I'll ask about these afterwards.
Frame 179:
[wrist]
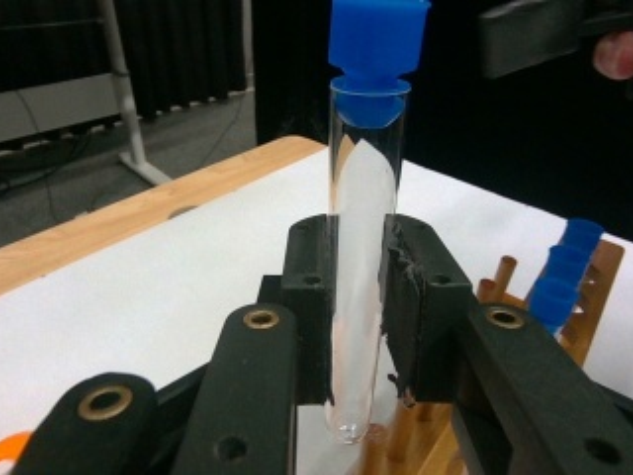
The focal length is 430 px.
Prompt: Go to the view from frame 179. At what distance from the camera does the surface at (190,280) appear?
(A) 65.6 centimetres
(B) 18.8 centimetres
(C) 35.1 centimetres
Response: C

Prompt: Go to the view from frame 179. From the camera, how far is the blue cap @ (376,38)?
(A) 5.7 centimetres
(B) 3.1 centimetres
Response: A

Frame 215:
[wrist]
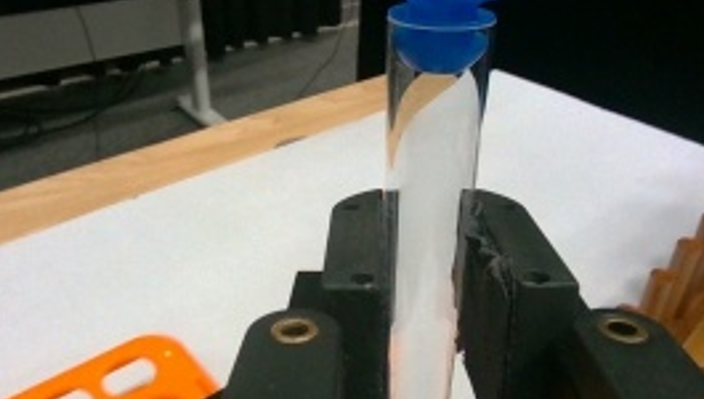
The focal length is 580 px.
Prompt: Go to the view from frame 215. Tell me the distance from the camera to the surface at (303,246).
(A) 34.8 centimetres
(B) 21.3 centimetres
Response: A

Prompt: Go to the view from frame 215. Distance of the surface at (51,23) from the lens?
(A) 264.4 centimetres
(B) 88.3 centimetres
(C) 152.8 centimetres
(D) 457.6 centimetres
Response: C

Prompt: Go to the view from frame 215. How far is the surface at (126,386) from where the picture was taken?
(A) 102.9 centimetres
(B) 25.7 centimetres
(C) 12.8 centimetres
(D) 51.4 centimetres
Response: B

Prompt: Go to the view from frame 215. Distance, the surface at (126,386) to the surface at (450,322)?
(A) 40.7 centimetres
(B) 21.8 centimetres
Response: B

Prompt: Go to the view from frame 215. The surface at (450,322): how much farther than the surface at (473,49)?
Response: 2.1 centimetres

